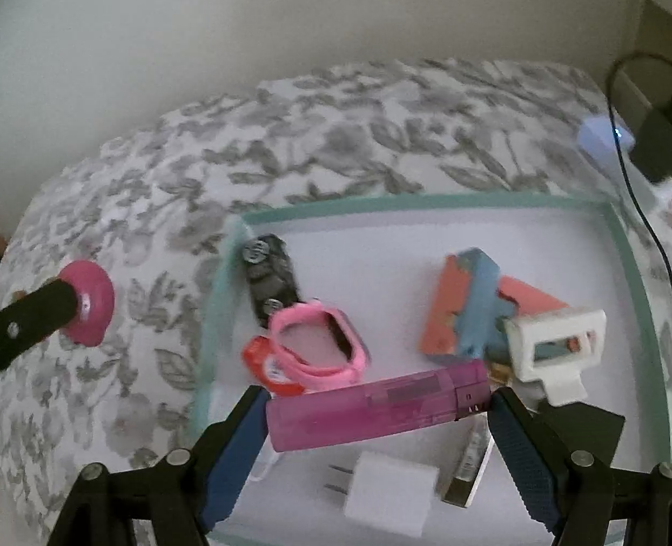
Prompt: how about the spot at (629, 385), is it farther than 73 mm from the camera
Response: Yes.

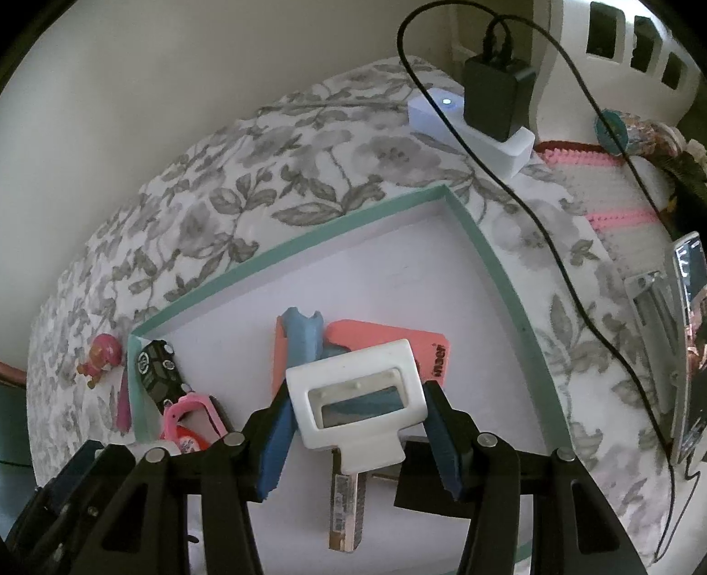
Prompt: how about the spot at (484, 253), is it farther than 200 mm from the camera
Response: No.

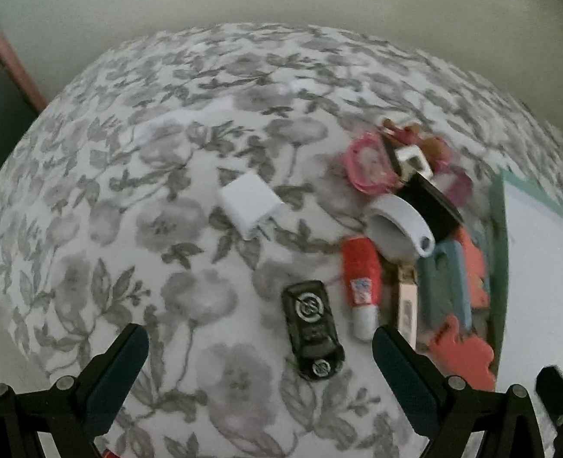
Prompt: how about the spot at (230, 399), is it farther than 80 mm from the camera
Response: Yes.

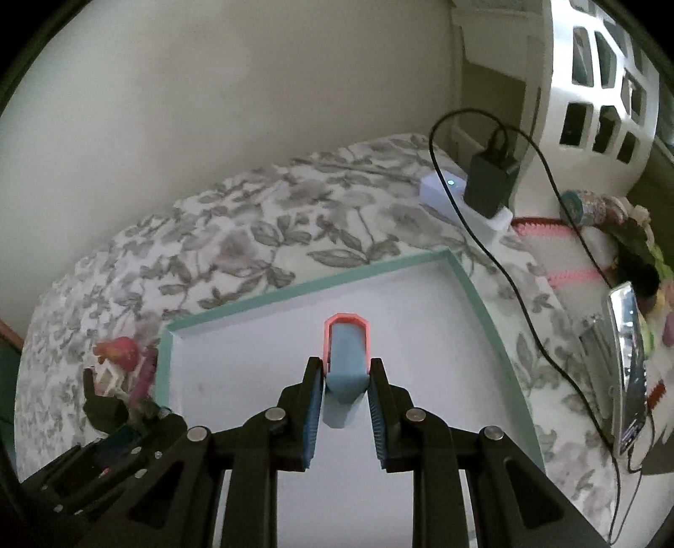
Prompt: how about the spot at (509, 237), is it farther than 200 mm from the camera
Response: Yes.

